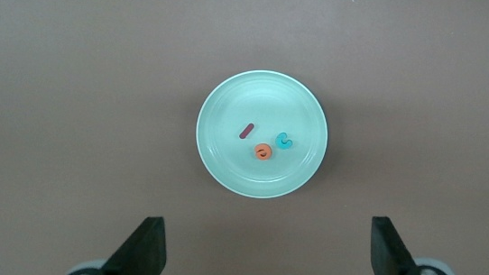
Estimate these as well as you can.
The straight-line distance between the gripper tips and the green plate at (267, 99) is 15.0 inches.
